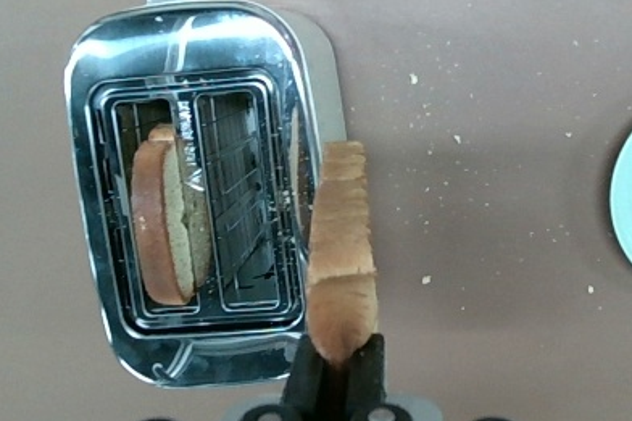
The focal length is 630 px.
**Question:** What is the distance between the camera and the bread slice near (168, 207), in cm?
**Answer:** around 35.7 cm

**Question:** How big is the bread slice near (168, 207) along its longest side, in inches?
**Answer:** around 4.2 in

